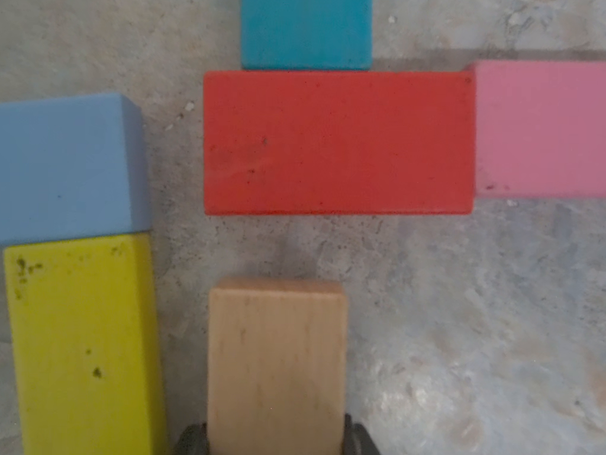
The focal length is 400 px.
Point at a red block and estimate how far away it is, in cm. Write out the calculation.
Pixel: (315, 143)
Opposite edges: (204, 142), (473, 142)
Apparent span = 473 - 204 = 269 px
Physical span: about 5.7 cm
Depth = focal length * physical span / apparent span = 400 * 5.7 / 269 = 8.5 cm
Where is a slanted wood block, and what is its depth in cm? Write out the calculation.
Pixel: (276, 327)
Opposite edges: (207, 414), (343, 416)
Apparent span = sqrt((343 - 207)^2 + (416 - 414)^2) = 136 px
Physical span: about 2.7 cm
Depth = focal length * physical span / apparent span = 400 * 2.7 / 136 = 7.9 cm
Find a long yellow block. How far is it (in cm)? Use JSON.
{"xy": [79, 286], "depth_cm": 8.4}
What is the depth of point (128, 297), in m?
0.084
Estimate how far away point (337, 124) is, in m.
0.083
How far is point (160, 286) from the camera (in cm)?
9.5
